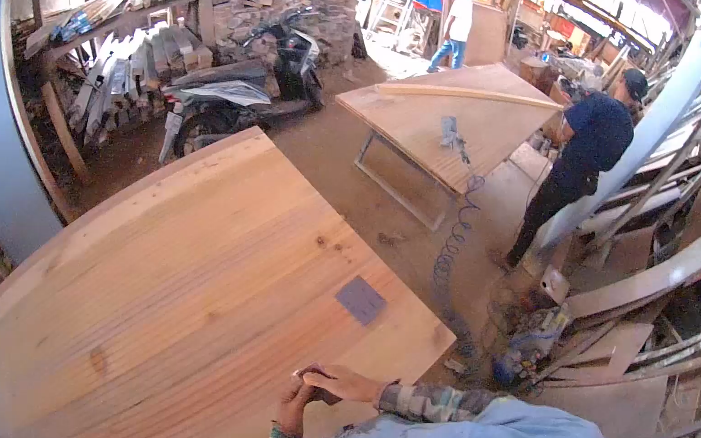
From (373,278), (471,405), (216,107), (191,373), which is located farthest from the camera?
(216,107)

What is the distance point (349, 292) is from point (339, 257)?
0.365 ft

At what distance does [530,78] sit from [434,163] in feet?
10.732

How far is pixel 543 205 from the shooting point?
1498 mm

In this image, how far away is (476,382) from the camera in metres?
1.173

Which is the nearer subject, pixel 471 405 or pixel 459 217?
pixel 471 405

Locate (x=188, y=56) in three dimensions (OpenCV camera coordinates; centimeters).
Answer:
(-143.2, -139.7, 182.7)

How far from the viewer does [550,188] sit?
1.398 metres

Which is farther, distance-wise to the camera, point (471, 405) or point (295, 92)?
point (295, 92)

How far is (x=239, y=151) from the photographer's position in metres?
0.993

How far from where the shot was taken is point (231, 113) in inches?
70.95

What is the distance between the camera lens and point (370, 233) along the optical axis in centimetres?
177.5

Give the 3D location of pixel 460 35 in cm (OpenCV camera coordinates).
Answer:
(143.0, -242.5, 289.7)

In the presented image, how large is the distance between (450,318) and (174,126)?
6.892 feet

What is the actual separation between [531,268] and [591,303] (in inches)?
22.41

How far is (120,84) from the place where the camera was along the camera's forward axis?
5.111 feet

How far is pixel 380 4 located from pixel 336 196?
3960 millimetres

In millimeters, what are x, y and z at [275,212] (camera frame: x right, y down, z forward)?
(-233, -18, 846)

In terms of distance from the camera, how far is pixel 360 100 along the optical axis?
4.743 ft

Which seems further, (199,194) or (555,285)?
(555,285)

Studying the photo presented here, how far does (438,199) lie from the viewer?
5.884ft

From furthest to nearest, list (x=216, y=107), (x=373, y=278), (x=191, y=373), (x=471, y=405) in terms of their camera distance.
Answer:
1. (x=216, y=107)
2. (x=373, y=278)
3. (x=191, y=373)
4. (x=471, y=405)

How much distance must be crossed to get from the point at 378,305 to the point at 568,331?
47.57 inches
